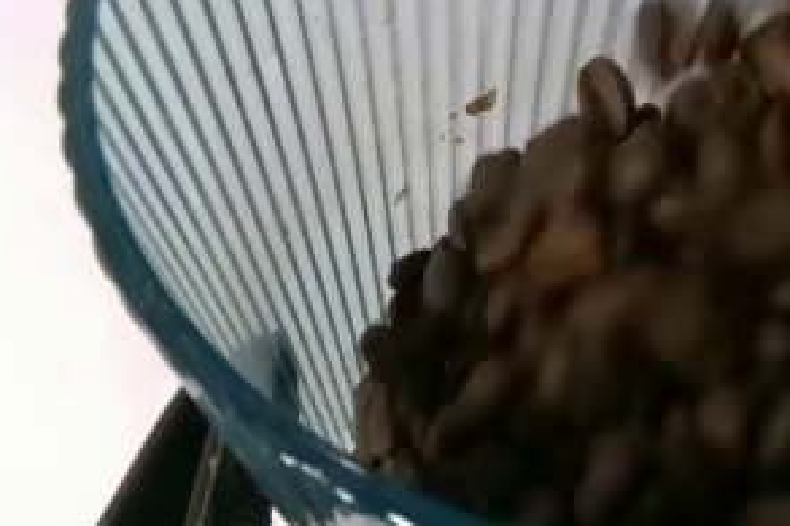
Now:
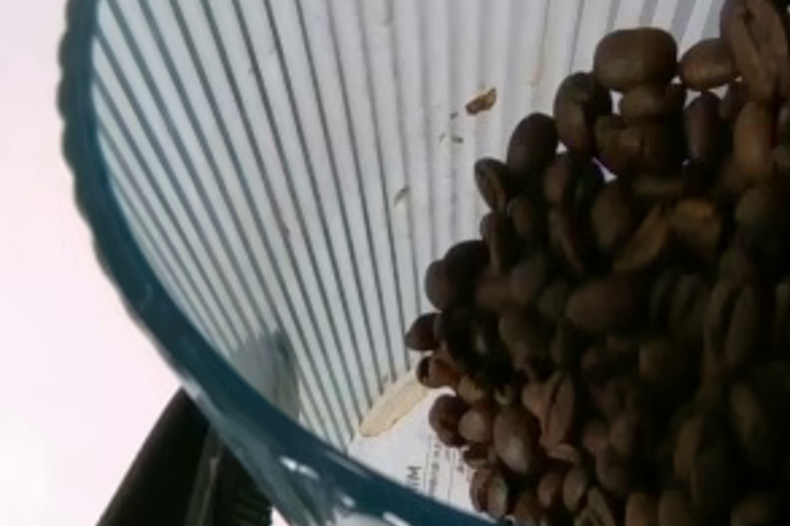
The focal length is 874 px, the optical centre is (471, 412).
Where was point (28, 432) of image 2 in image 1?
out of view
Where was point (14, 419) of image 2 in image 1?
out of view
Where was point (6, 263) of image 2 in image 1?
out of view
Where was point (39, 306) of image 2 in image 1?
out of view
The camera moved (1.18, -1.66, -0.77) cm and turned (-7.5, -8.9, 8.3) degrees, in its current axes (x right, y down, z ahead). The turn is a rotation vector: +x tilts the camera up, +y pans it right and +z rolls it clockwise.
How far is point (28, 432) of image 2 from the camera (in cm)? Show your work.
Match in image 1: out of view, so can't triangulate
Depth ≈ 44.5 cm
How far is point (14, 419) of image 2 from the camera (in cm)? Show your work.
Match in image 1: out of view, so can't triangulate
Depth ≈ 44.0 cm
